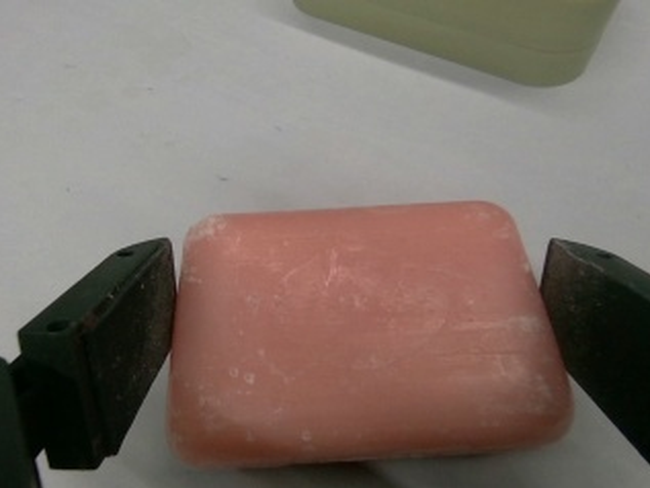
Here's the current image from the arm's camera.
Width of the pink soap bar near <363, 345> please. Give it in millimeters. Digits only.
45
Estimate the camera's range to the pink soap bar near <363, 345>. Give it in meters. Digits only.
0.076
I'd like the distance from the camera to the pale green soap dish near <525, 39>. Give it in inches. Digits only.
5.9
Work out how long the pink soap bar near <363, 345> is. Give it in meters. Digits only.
0.066
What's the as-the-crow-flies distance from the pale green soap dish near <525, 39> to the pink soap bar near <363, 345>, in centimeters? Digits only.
12.9
